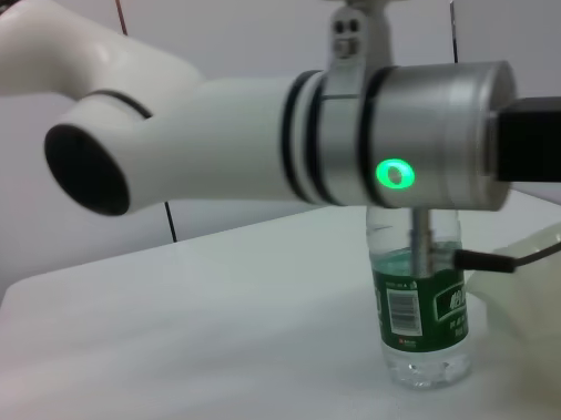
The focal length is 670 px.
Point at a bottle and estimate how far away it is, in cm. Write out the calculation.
Position in the image: (420, 304)
Edge pixels: (377, 300), (465, 292)
Span in pixels = √((465 − 377)² + (300 − 292)²) = 88 px
Physical span ≈ 5.6 cm
Distance = focal length × physical span ÷ span in pixels = 670 × 5.6 ÷ 88 = 42.6 cm
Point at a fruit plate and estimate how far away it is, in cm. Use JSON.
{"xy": [546, 307], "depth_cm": 48.7}
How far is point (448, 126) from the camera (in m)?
0.279
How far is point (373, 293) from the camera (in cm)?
59.3
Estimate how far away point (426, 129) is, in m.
0.283
